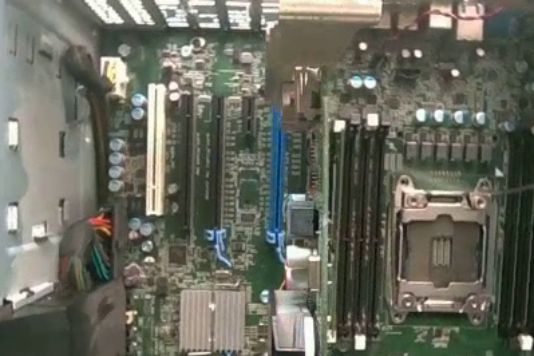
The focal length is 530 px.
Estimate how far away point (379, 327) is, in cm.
36.9
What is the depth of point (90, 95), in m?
0.329
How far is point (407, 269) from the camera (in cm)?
36.4
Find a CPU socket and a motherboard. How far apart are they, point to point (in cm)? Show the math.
CPU socket: pixel (440, 245), depth ≈ 36.5 cm
Motherboard: pixel (426, 185), depth ≈ 36.3 cm
Difference in the image plane ≈ 4.3 cm
Depth difference = 36.5 - 36.3 = 0.2 cm
Distance = sqrt(difference in the image plane^2 + depth difference^2) = sqrt(4.3^2 + 0.2^2) = 4.3 cm
